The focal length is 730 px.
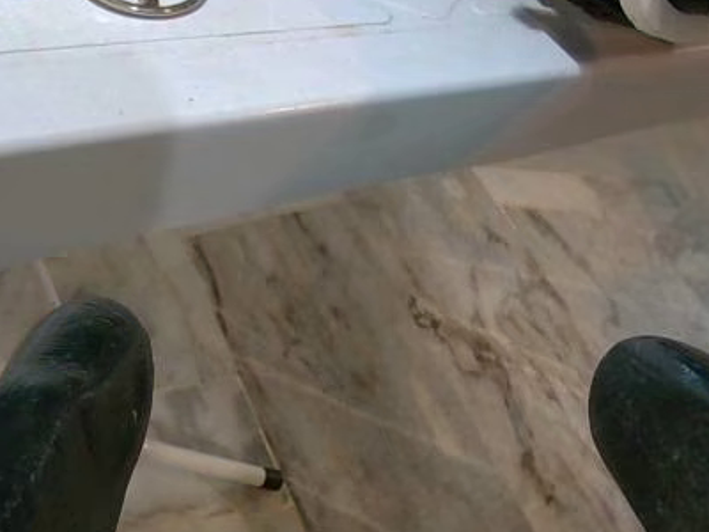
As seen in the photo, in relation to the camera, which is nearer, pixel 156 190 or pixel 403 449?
pixel 156 190

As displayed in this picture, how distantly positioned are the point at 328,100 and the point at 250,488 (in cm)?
74.5

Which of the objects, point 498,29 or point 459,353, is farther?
point 459,353

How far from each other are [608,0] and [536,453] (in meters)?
0.865

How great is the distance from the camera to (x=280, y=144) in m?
0.193

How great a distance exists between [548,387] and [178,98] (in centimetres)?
100.9

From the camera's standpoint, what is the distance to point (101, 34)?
195 millimetres

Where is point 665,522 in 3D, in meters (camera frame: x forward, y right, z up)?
(0.083, 0.036, -0.030)

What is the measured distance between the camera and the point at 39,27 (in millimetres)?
190

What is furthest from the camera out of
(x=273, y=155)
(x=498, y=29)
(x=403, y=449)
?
(x=403, y=449)

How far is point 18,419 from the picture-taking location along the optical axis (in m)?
0.066

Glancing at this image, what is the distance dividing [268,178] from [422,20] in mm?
88

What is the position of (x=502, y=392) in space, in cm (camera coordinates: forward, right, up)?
(106.8, 22.0, -19.1)

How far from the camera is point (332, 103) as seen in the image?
0.651 feet

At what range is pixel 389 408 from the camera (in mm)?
985

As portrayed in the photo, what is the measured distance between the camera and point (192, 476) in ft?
2.787

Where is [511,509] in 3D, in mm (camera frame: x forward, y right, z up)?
(956, 211, -330)

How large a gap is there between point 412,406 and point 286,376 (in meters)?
0.183

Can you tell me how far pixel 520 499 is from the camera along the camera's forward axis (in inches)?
38.18

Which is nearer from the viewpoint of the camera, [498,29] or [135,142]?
[135,142]

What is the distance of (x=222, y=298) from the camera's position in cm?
100.7

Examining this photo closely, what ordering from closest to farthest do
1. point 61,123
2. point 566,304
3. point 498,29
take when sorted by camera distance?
point 61,123, point 498,29, point 566,304

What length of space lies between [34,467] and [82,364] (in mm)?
20
